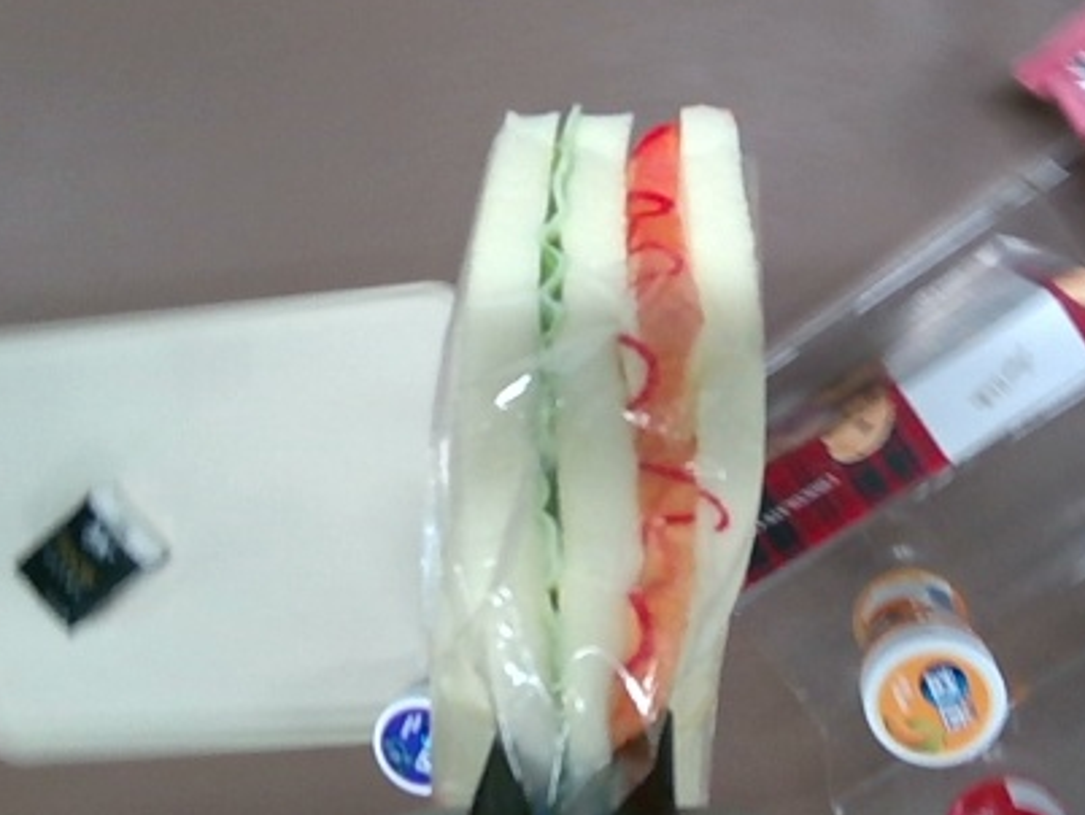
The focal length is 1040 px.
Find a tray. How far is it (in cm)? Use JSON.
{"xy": [217, 532], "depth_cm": 62.0}
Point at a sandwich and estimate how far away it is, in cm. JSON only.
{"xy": [595, 452], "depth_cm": 13.5}
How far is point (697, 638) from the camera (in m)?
0.134
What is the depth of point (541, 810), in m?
0.125
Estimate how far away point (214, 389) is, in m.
0.604
